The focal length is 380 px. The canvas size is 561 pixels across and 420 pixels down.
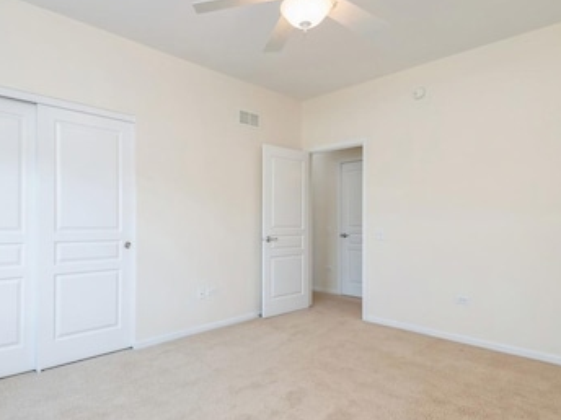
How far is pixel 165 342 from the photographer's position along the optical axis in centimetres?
352

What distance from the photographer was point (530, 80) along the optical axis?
3.48 metres

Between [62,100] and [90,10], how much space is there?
0.72m

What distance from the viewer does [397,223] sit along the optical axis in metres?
4.27

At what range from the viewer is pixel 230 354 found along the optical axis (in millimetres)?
3251

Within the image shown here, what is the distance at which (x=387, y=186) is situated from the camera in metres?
4.37

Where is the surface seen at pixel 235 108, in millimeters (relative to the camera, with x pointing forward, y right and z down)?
(4329, -536, -1152)

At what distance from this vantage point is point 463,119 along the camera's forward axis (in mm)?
3849

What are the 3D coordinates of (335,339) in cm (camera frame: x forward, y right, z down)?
(376, 52, 129)

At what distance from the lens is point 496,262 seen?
3625mm

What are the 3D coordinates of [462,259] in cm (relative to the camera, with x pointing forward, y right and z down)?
(382, 174, 49)

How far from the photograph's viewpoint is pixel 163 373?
2.81 meters

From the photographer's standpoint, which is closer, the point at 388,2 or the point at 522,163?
the point at 388,2

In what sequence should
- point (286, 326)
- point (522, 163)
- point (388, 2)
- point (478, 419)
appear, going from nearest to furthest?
1. point (478, 419)
2. point (388, 2)
3. point (522, 163)
4. point (286, 326)

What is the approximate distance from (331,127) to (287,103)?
0.67m

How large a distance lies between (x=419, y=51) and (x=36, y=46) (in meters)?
3.35

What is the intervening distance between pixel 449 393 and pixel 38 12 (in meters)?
4.11

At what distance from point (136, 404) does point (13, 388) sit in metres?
0.95

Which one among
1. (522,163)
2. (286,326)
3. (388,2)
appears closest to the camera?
(388,2)

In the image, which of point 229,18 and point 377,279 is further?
point 377,279

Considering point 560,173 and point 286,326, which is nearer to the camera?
point 560,173

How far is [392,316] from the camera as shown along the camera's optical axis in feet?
14.0

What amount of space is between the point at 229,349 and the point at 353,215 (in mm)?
3533
